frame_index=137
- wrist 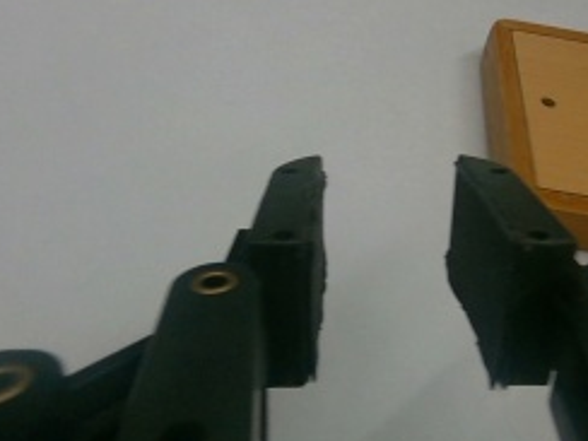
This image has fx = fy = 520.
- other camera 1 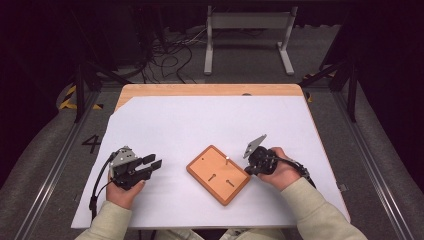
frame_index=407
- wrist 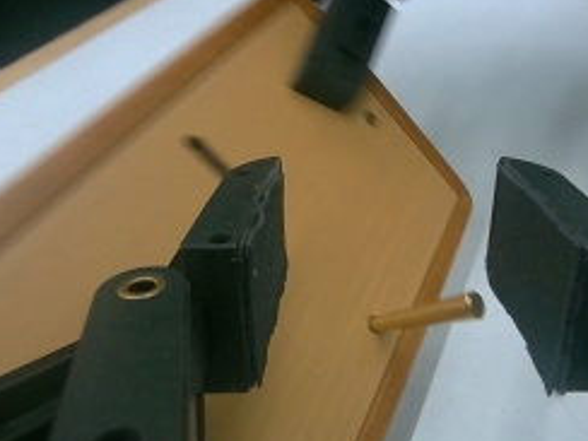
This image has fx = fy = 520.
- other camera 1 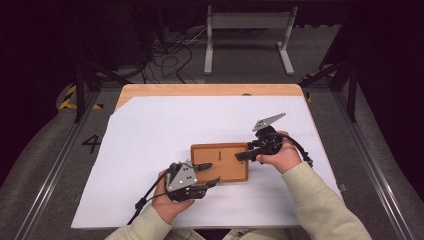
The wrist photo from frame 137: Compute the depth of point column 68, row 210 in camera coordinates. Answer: About 18.6cm
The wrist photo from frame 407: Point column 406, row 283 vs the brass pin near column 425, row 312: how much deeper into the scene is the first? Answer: About 3.6cm
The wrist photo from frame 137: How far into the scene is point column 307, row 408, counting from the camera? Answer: About 14.5cm
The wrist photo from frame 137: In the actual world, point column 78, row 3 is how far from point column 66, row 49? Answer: About 3.8cm
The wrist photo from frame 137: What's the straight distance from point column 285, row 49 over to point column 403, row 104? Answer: About 6.4cm
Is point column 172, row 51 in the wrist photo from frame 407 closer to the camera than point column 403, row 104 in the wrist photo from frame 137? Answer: No
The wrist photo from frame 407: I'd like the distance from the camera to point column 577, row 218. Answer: About 7.9cm
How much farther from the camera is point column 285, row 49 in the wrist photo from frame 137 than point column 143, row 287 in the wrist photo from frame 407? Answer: 17.4cm
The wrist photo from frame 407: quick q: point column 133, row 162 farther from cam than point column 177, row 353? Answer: Yes
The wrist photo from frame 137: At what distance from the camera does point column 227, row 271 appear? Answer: About 8.2cm
